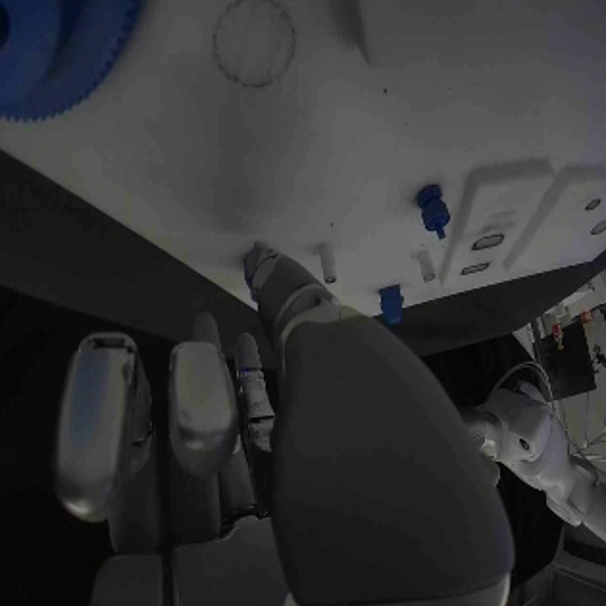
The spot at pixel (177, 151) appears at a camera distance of 8.6 centimetres.
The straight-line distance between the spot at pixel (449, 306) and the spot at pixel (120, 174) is 34.1 centimetres.
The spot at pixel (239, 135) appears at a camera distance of 8.7 centimetres.
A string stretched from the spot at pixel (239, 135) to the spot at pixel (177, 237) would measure 6.1 centimetres.
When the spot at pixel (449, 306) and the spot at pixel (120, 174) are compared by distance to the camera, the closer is the spot at pixel (120, 174).
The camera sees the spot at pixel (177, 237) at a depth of 12.7 centimetres.
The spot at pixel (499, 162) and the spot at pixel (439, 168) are 3.4 centimetres apart.
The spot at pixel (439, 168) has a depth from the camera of 11.1 centimetres.
